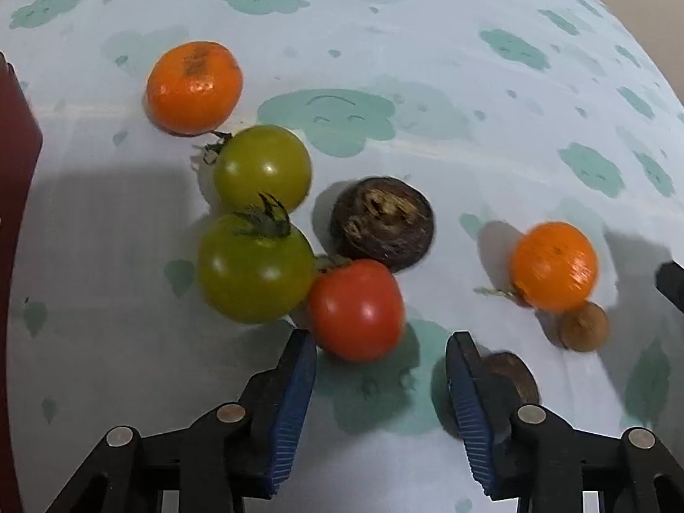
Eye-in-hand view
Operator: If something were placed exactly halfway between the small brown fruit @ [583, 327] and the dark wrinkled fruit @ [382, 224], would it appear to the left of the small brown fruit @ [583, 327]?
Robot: yes
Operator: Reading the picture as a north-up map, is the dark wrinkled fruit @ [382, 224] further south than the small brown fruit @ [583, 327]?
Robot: no
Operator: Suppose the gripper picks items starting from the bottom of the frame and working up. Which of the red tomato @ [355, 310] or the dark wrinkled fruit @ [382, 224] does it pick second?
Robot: the dark wrinkled fruit
